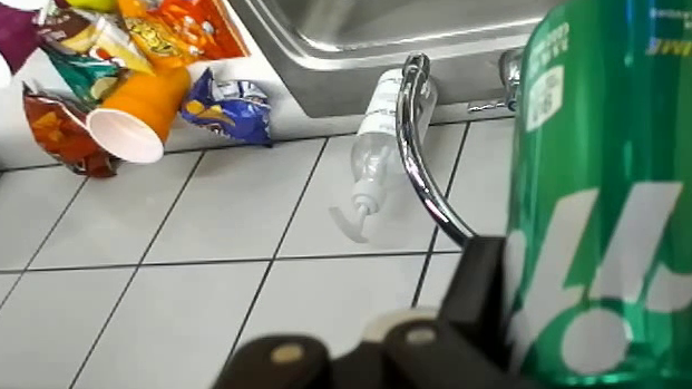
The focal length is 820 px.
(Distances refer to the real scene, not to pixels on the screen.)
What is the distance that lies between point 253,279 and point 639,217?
2.901 feet

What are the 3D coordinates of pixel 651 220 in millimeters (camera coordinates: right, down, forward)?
(48, 4, 123)

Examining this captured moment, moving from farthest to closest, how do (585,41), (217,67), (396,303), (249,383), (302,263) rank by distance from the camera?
(217,67)
(302,263)
(396,303)
(585,41)
(249,383)

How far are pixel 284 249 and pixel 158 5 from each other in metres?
0.332

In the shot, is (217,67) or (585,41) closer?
(585,41)

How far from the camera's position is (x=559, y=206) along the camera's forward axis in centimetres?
13.4

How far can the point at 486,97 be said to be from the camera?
3.091 feet

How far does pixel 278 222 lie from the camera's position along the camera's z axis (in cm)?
104.1

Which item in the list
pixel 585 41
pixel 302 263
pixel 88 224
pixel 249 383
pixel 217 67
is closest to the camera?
pixel 249 383

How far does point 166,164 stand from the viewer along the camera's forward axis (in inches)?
49.18

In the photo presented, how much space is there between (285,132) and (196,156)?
0.536 feet

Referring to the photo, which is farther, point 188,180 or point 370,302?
point 188,180

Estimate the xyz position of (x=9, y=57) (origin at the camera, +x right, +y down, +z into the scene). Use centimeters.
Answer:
(-38.1, -15.9, 102.7)

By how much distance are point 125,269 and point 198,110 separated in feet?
0.735

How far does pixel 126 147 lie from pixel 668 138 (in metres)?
0.998

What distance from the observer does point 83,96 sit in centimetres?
115.0

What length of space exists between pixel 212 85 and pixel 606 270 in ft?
3.349

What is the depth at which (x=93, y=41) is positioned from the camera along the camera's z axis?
1.056 meters

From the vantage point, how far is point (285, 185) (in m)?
1.088

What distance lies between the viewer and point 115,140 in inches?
42.23

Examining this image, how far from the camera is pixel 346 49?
99.0 centimetres

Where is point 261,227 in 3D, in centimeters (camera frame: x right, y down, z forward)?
(-10.2, 4.2, 105.0)
